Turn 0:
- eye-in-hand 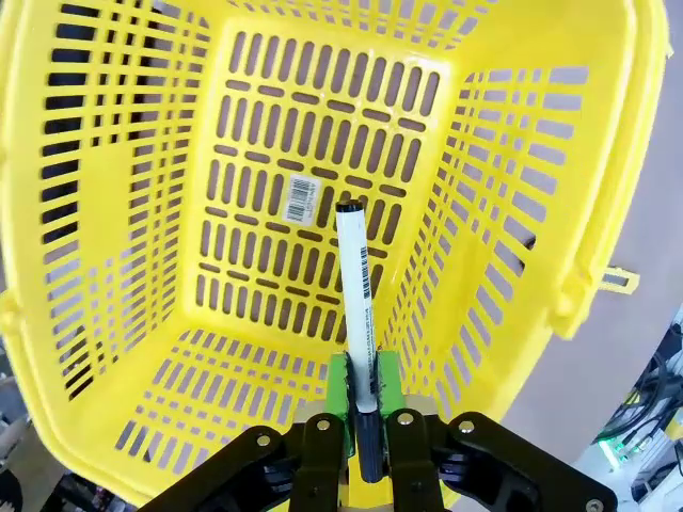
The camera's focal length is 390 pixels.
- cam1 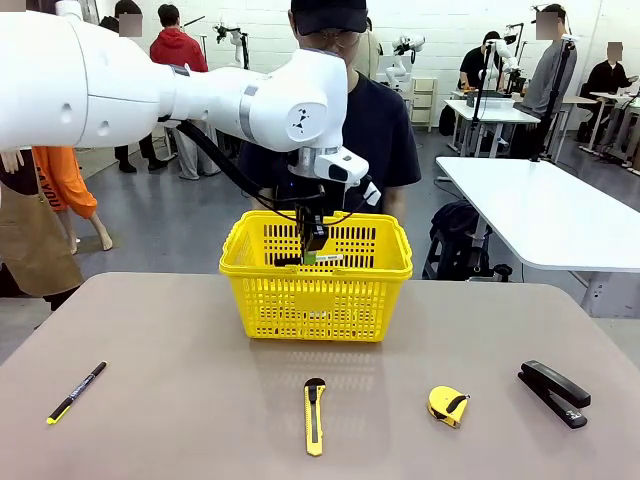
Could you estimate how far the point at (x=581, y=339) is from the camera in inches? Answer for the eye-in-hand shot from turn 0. 13.5 in.
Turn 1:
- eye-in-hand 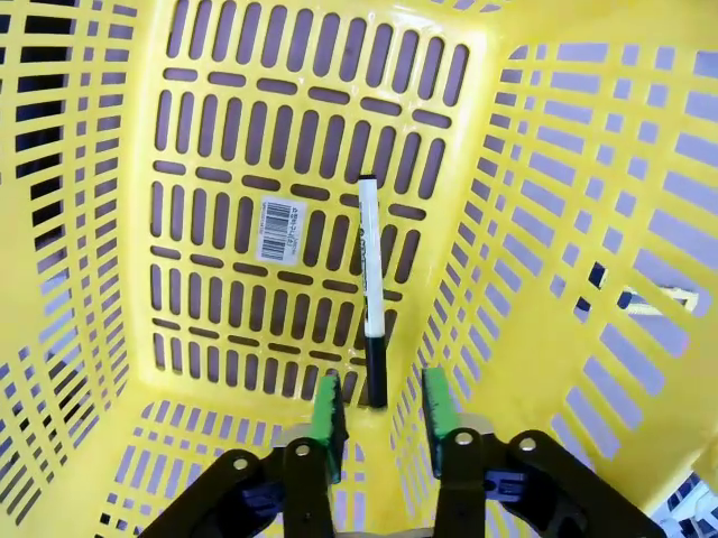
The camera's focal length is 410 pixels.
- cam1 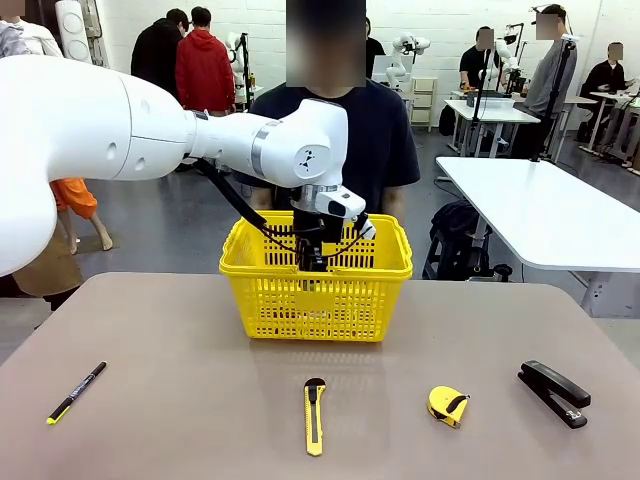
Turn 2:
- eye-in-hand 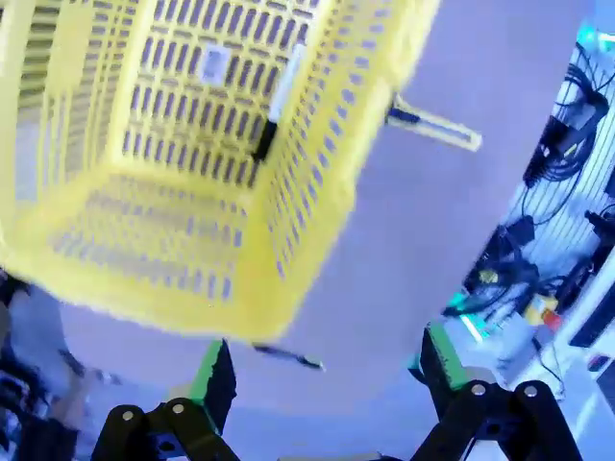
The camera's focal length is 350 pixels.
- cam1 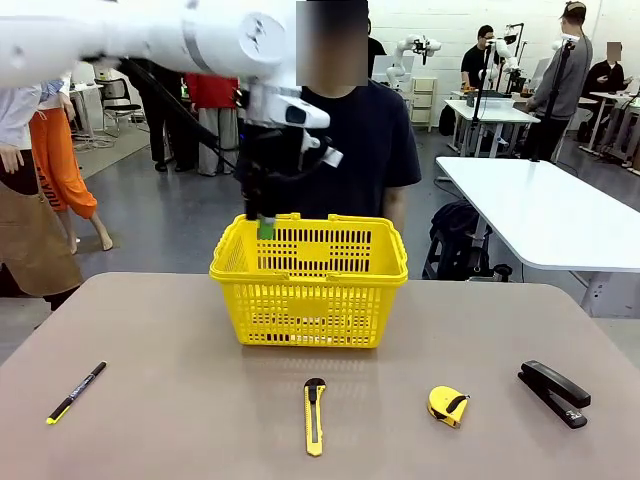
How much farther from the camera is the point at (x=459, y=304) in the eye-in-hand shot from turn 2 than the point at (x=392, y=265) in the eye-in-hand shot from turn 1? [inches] 17.7 in.
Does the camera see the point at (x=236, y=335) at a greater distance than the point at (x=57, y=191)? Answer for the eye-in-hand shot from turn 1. Yes.
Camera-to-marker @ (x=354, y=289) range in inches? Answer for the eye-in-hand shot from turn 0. 5.1 in.
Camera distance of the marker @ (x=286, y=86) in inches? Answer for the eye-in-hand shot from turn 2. 13.2 in.
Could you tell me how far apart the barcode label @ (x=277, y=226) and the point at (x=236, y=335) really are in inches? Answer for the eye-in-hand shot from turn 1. 3.3 in.
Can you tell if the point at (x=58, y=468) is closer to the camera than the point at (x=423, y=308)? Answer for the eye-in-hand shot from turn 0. No.
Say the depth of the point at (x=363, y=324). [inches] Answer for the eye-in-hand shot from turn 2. 20.4 in.
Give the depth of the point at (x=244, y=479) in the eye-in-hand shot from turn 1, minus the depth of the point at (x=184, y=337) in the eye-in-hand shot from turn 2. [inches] -16.5 in.
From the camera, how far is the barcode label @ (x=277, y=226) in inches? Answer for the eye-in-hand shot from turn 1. 9.0 in.
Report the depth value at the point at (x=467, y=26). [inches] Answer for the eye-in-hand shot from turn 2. 12.5 in.
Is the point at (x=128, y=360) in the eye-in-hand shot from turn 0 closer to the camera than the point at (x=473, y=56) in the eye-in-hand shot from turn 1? No.
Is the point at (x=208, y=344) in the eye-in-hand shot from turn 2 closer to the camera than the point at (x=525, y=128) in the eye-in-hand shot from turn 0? No.
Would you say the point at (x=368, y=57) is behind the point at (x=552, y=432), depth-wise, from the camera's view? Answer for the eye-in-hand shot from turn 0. No.
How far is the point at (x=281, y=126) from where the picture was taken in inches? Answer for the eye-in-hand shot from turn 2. 13.7 in.
